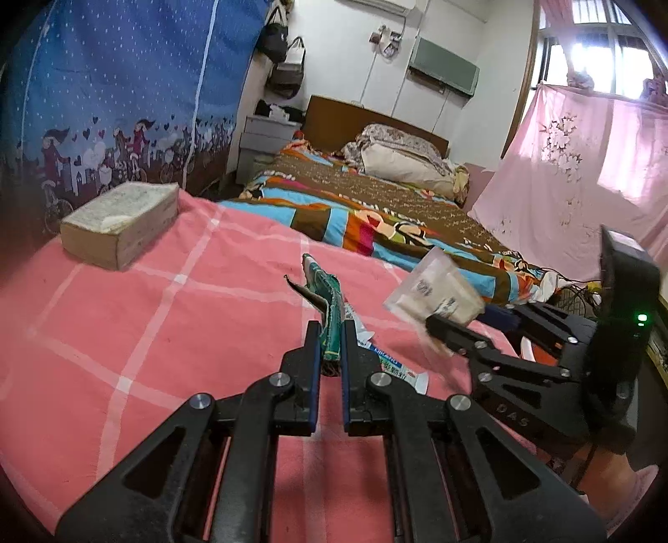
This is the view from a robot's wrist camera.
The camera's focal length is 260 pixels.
Question: I'm trying to figure out if pixel <451, 306> or pixel <416, 168> is closer to the camera. Which?
Answer: pixel <451, 306>

Question: Roughly how much farther back than pixel <420, 374> is pixel <392, 66>?
Answer: 67.5 in

Question: How far off is the flattened green wrapper near <329, 309> from whoever took this picture?
Answer: 5.0 in

Question: Check whether the camera can see a pink checked cloth. Return a boolean.
Answer: true

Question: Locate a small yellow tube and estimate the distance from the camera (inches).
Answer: not in this picture

